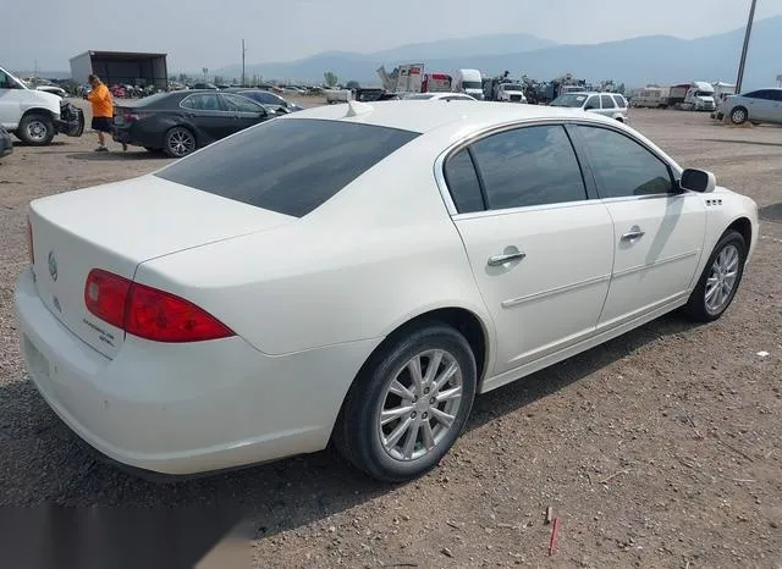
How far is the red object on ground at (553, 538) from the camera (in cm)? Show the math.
Edges: (557, 517), (551, 555)
Physical span ≈ 15.3 cm
Span in pixels = √((557 - 551)² + (555 - 517)²) = 38 px
Focal length ≈ 640 px
Distance from the camera = focal length · physical span / span in pixels = 640 · 15.3 / 38 = 257.7 cm
